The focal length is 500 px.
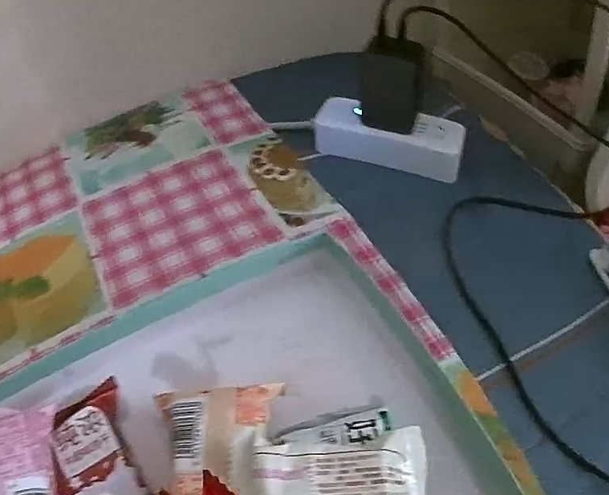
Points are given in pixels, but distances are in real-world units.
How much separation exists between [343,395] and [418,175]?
203 millimetres

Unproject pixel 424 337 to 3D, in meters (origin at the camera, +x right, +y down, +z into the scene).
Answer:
(0.070, 0.049, 0.281)

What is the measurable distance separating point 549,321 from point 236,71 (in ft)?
1.27

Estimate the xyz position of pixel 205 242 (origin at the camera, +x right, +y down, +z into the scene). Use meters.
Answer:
(-0.068, -0.004, 0.340)

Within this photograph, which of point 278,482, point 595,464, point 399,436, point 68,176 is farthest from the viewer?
point 68,176

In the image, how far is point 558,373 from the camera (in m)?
0.26

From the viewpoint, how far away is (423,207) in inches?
14.12

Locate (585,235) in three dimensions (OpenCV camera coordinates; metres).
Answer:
(0.216, -0.025, 0.342)

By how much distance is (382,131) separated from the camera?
1.242 ft

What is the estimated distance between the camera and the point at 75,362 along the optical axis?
259 mm

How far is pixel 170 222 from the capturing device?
1.174 feet

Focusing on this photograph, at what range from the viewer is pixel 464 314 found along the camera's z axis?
292 mm

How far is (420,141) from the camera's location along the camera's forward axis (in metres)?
0.37

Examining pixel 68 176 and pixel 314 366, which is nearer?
pixel 314 366

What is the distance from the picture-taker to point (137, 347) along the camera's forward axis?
276 millimetres

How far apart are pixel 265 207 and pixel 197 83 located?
0.662 ft

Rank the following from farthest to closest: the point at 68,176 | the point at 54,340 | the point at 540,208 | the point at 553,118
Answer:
the point at 553,118 > the point at 68,176 > the point at 540,208 > the point at 54,340

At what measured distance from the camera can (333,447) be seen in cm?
18.9

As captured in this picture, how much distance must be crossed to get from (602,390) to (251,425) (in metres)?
0.21

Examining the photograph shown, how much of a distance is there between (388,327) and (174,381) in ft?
0.41

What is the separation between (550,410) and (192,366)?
0.682ft

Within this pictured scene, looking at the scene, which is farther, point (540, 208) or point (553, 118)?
point (553, 118)

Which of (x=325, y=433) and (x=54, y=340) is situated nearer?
(x=325, y=433)
